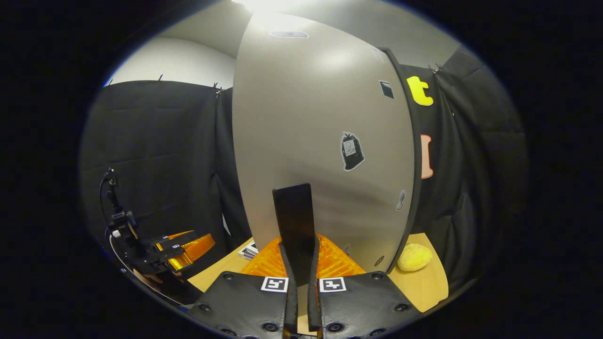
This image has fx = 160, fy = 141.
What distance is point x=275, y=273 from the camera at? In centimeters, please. 7.9cm
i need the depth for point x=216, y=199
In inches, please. 34.3in
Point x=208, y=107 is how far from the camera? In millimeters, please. 813mm
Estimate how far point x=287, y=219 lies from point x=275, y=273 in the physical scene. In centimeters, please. 5.3cm
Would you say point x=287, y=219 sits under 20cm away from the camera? Yes
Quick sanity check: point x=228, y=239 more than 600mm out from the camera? Yes
